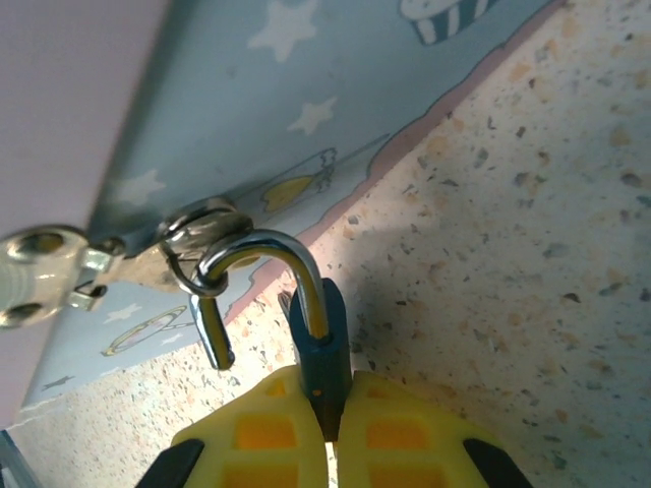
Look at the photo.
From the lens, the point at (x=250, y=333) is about 12.7 cm away.
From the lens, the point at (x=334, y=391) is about 7.7 cm away.
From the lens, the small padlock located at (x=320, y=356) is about 7.4 cm away.
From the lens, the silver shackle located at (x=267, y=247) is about 6.5 cm away.
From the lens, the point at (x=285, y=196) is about 7.2 cm away.
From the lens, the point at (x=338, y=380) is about 7.7 cm away.
